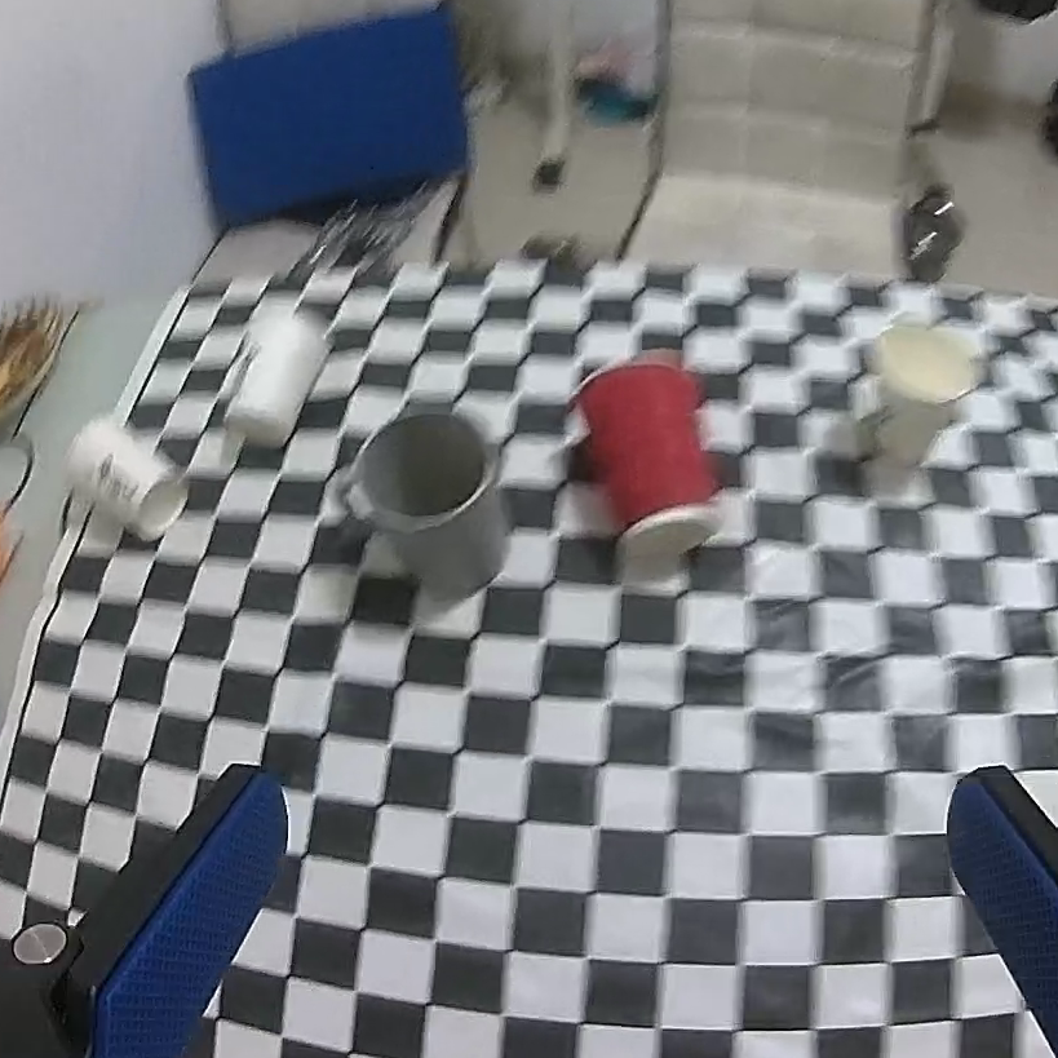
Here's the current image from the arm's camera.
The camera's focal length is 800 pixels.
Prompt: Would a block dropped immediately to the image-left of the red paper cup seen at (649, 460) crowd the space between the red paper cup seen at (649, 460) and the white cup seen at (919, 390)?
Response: no

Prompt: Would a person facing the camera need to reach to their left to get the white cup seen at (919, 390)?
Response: yes

